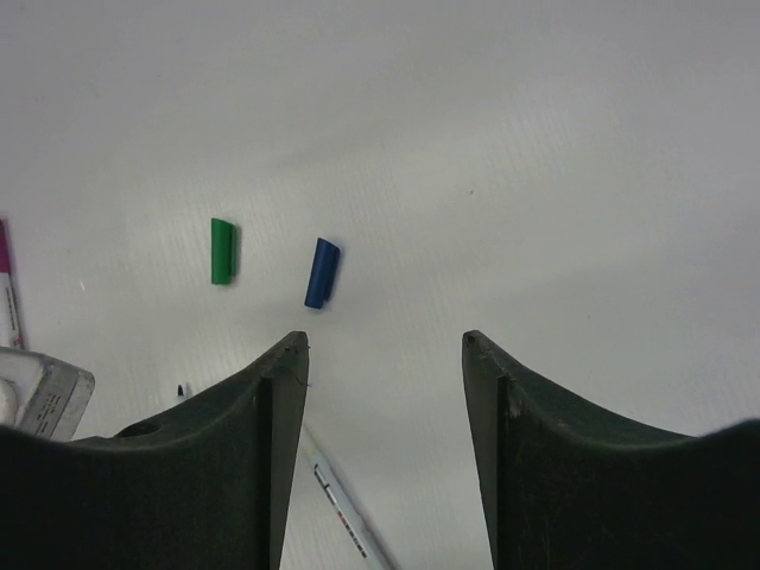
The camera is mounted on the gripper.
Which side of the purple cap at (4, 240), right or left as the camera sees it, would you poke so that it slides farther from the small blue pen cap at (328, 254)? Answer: right
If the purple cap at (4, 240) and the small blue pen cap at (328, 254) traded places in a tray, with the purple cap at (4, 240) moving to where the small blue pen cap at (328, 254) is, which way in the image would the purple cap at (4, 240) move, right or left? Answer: right
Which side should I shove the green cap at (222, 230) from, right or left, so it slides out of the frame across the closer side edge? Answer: right
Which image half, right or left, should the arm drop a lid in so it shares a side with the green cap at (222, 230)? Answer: left
